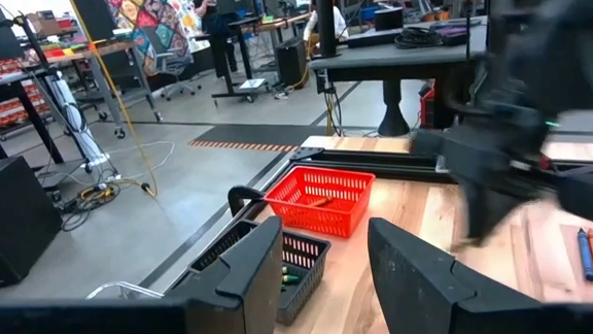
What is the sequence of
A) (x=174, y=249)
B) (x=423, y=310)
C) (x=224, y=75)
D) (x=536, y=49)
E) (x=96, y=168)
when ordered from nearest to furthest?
(x=423, y=310) → (x=536, y=49) → (x=174, y=249) → (x=96, y=168) → (x=224, y=75)

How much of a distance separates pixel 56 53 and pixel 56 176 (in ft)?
4.49

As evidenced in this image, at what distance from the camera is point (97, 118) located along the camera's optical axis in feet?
15.34

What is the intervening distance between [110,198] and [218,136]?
4.006ft

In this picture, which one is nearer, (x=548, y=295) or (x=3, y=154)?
(x=548, y=295)

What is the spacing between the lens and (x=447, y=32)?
92.8 centimetres

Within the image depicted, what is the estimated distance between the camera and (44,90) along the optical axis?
2905 millimetres

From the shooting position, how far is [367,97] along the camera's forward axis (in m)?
3.72

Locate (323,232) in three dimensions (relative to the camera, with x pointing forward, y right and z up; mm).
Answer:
(519, 42, -102)

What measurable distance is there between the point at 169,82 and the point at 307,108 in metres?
2.72

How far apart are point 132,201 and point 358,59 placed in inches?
88.69

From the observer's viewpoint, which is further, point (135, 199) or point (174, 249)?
point (135, 199)

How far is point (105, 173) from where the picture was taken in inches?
120.69

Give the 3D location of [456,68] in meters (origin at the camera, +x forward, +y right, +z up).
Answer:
(0.808, 0.388, 0.238)

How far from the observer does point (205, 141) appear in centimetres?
344.8

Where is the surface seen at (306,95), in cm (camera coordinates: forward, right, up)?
(423.9, 12.2, 90.4)

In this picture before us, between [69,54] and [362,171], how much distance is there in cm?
385.7

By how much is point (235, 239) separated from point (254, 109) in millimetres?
3698

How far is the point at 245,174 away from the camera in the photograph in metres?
2.64

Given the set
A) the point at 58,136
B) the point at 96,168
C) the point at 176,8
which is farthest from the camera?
the point at 176,8

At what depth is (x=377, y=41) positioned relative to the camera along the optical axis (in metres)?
1.05

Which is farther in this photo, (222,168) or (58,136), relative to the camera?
(58,136)

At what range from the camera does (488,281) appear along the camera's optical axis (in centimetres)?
6.5
